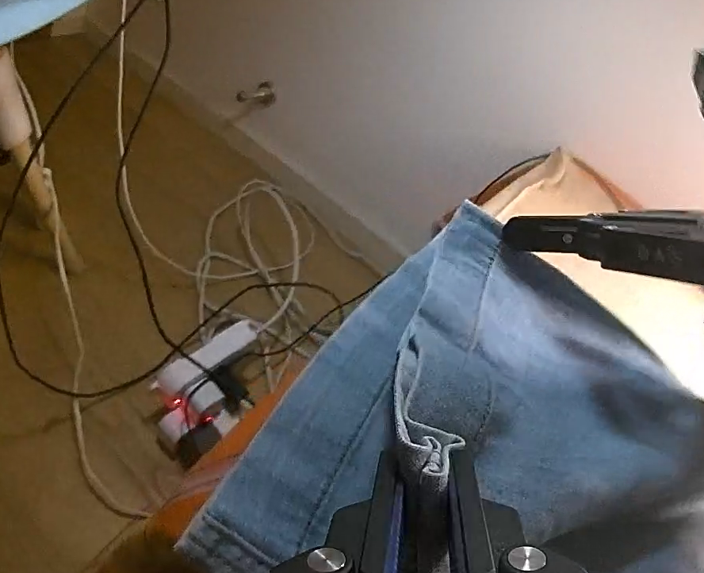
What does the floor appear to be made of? The floor appears to be made of wood or a wood-effect laminate.
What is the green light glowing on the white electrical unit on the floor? The glowing light is red, not green.
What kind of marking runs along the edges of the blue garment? Lines of stitching run along the edges of the blue garment.
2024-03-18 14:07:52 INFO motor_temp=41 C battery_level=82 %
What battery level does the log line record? The log line records a battery level of 82 %.
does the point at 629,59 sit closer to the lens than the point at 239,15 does yes
